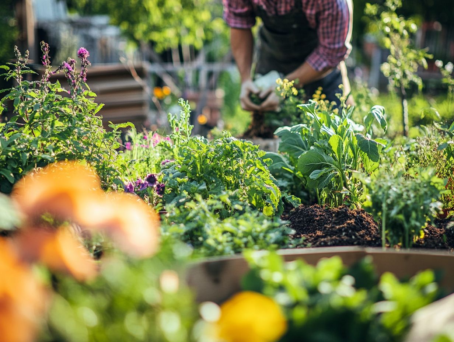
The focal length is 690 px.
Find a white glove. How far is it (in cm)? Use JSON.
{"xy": [246, 94], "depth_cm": 260.4}
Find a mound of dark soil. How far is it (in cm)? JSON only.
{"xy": [334, 226], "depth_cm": 174.5}
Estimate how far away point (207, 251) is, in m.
1.509
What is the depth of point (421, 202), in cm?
155.4
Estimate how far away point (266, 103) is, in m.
2.547
